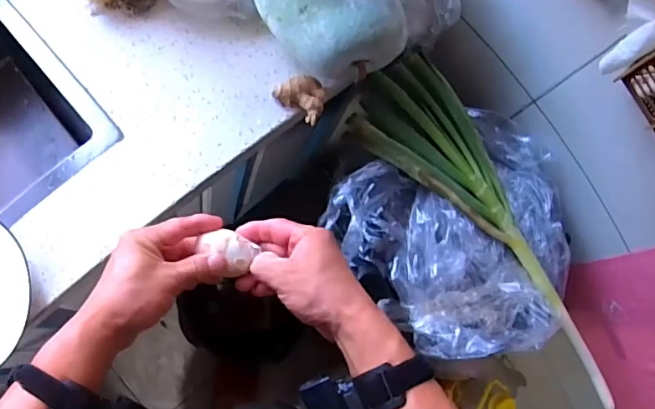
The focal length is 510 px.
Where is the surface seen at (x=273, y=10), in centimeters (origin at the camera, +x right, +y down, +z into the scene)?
(-4.9, -22.0, 55.2)

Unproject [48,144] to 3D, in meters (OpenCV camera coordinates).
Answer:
(-0.439, -0.114, 0.742)

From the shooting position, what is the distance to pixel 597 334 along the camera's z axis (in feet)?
2.726

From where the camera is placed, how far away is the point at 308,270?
0.415m

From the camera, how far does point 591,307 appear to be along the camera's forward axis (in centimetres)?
81.7

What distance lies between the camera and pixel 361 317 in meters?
0.397

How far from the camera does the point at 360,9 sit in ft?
1.730

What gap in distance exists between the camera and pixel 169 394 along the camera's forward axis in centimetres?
118.6

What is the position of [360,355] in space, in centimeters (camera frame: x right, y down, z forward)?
(2.8, 11.6, 39.0)

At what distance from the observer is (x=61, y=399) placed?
0.984 ft

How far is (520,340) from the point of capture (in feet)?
2.182

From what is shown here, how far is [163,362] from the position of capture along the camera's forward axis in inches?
47.42
